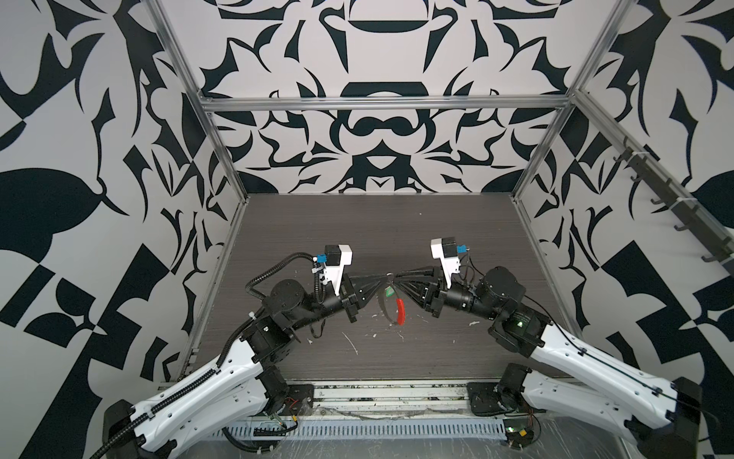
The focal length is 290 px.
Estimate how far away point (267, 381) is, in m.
0.65
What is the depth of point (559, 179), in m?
1.01
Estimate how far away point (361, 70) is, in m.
0.89
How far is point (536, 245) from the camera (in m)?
1.13
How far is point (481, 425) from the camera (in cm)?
72.0
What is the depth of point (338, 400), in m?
0.76
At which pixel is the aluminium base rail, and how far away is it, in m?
(328, 400), 0.761 m
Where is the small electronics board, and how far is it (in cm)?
(513, 433), 72.0 cm
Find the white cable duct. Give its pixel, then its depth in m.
(472, 427), 0.714 m
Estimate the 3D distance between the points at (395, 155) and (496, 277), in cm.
73.7
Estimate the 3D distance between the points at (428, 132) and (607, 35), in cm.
54.0
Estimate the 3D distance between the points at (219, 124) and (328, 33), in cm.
50.5
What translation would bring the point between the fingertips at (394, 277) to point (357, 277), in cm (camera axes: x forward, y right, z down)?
-2.5, -7.6, -0.5
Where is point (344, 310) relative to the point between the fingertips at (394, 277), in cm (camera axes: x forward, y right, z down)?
-6.3, -9.8, 4.8
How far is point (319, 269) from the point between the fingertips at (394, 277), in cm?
16.2
